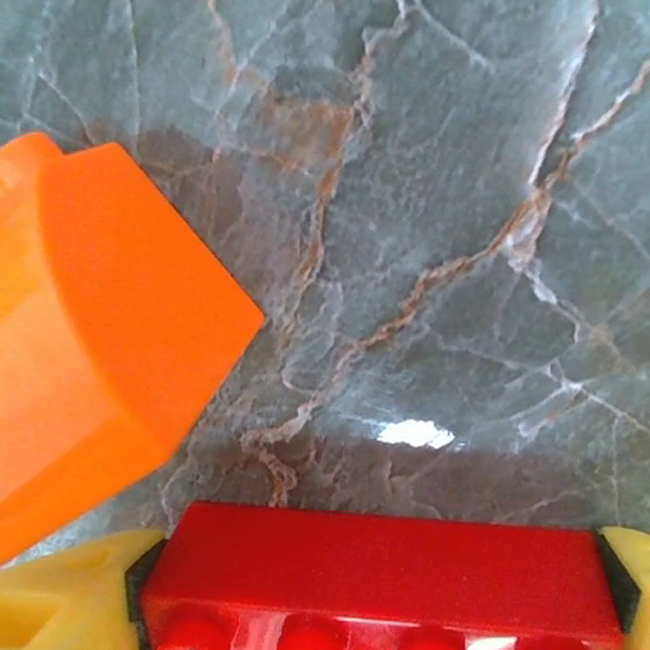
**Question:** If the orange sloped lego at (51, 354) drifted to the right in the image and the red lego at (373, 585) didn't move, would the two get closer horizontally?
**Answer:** Yes.

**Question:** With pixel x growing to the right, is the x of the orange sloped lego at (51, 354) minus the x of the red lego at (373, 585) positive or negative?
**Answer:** Negative.

